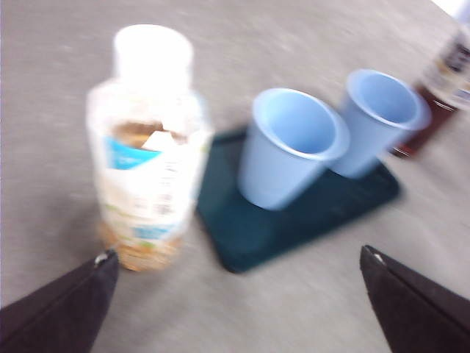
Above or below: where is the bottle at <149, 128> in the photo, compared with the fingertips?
above

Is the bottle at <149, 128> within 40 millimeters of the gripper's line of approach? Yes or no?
no

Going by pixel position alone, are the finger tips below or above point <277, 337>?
above

